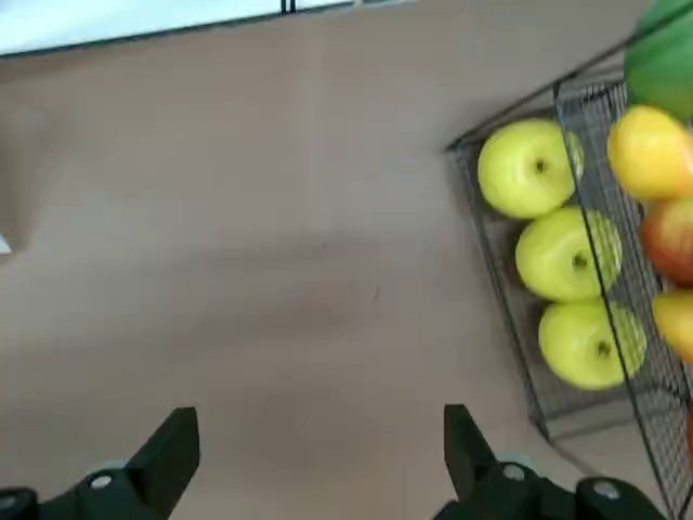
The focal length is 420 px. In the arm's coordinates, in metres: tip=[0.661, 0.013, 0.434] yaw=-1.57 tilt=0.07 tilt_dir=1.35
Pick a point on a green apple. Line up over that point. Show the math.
Green apple: at (525, 176)
Going straight down, the gripper lands at: (364, 270)
Gap right in the picture: about 0.176 m
Gap up in the picture: about 0.115 m
Picture right, in the arm's axes = (cos(yaw), sin(yaw)) = (cos(-1.57), sin(-1.57)) = (0.001, -1.000)
Picture up, in the arm's axes = (-sin(yaw), cos(yaw)) = (1.000, 0.001)
Move = gap right * picture right + gap up * picture up = 0.176 * (0.001, -1.000) + 0.115 * (1.000, 0.001) = (0.115, -0.176) m
Goal = tip + move = (0.661, 0.013) + (0.115, -0.176) = (0.776, -0.163) m
Distance to move = sqrt(0.115^2 + (-0.176)^2) = 0.210 m
Already lined up (within 0.02 m)? 0.210 >= 0.02, so no
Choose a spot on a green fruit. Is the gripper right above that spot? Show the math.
Green fruit: at (661, 60)
Going straight down, the gripper lands at: (364, 270)
Gap right in the picture: about 0.213 m
Gap up in the picture: about 0.177 m
Picture right, in the arm's axes = (cos(yaw), sin(yaw)) = (cos(-1.57), sin(-1.57)) = (0.001, -1.000)
Picture up, in the arm's axes = (-sin(yaw), cos(yaw)) = (1.000, 0.001)
Move = gap right * picture right + gap up * picture up = 0.213 * (0.001, -1.000) + 0.177 * (1.000, 0.001) = (0.177, -0.213) m
Goal = tip + move = (0.661, 0.013) + (0.177, -0.213) = (0.838, -0.200) m
Distance to move = sqrt(0.177^2 + (-0.213)^2) = 0.277 m
Lined up (within 0.02 m)? 0.277 >= 0.02, so no
